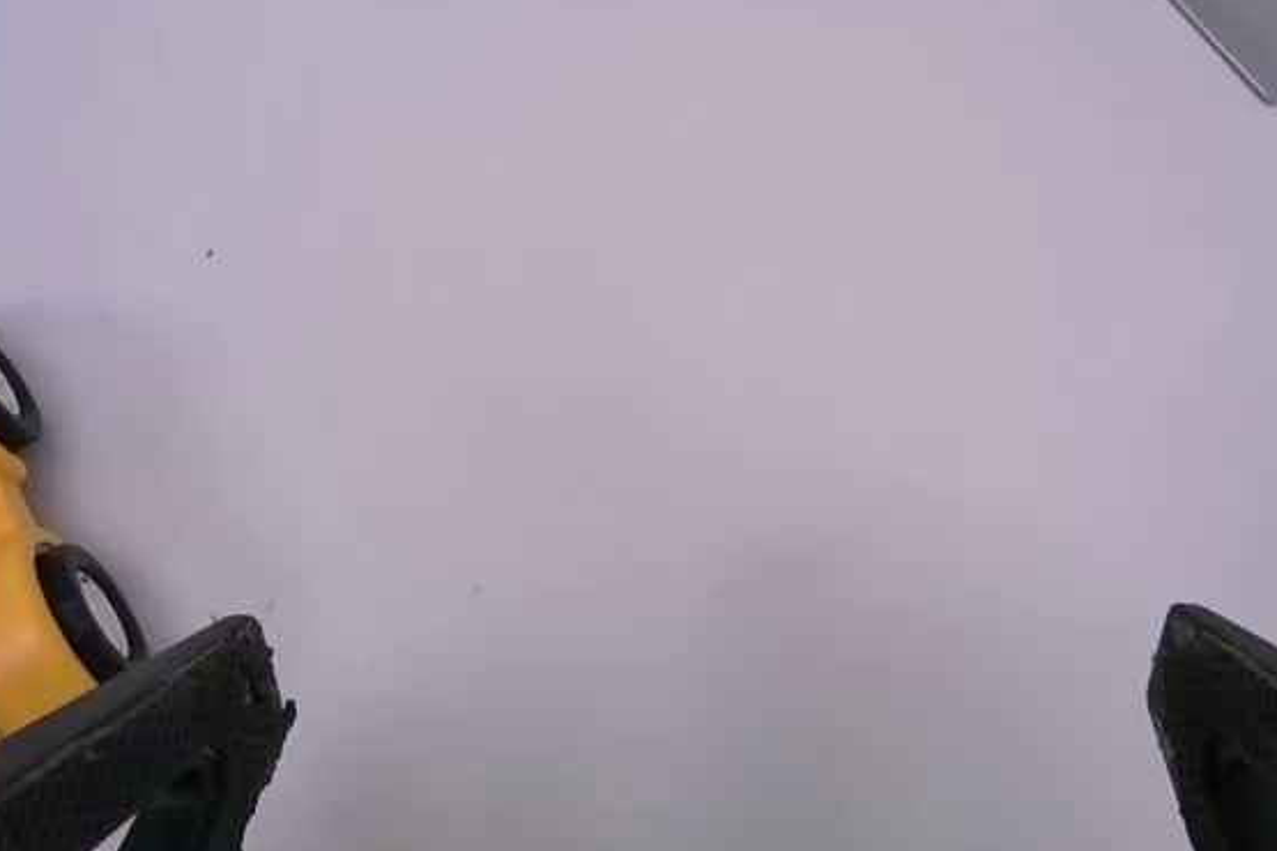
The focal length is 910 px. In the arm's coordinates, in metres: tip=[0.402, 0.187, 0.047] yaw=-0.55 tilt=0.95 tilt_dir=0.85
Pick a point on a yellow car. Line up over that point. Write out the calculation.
Yellow car: pixel (54, 626)
Going straight down, the gripper lands at: (614, 721)
Gap right in the image ≈ -0.085 m
Gap up in the image ≈ 0.009 m
Image right, in the arm's axes = (cos(yaw), sin(yaw)) = (cos(-0.55), sin(-0.55)) = (0.853, -0.523)
Image up, in the arm's axes = (-sin(yaw), cos(yaw)) = (0.523, 0.853)
Move = gap right * image right + gap up * image up = -0.085 * (0.853, -0.523) + 0.009 * (0.523, 0.853) = (-0.068, 0.052) m
New position = tip + move = (0.402, 0.187) + (-0.068, 0.052) = (0.334, 0.239) m
Distance to move = sqrt((-0.068)^2 + 0.052^2) = 0.086 m
Lined up before the move (within 0.02 m)? 0.086 >= 0.02, so no
